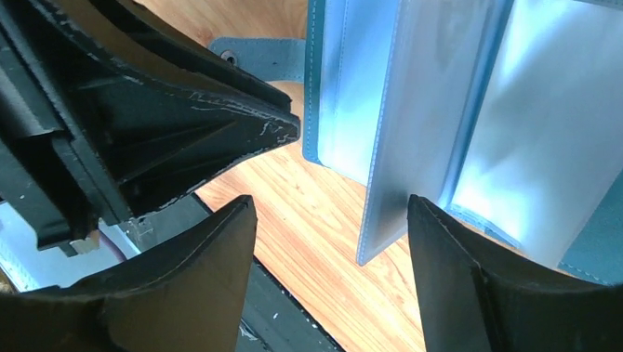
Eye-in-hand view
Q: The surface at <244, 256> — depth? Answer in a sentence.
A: The camera's distance to the surface at <244, 256> comes out to 12.9 cm.
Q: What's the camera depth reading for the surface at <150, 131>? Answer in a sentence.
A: The estimated depth of the surface at <150, 131> from the camera is 14.7 cm.
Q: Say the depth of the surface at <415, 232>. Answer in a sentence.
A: The surface at <415, 232> sits 13.0 cm from the camera.
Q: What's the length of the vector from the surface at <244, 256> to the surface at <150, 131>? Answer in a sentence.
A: The straight-line distance between the surface at <244, 256> and the surface at <150, 131> is 5.9 cm.
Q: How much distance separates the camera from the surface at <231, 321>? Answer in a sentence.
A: The distance between the lens and the surface at <231, 321> is 11.5 cm.
